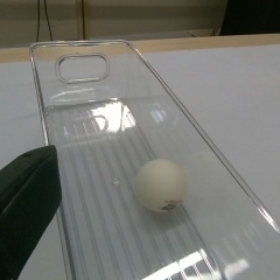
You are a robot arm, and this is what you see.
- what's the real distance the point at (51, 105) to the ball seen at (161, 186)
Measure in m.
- It comes to 0.177 m.
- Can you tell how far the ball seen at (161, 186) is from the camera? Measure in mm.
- Depth: 181 mm.
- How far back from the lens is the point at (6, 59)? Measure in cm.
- Close to 40.9 cm.
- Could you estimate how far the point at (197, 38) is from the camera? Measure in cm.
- It's about 55.1 cm away.
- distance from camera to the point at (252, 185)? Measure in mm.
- 237 mm, roughly.
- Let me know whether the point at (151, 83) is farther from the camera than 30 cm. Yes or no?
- no
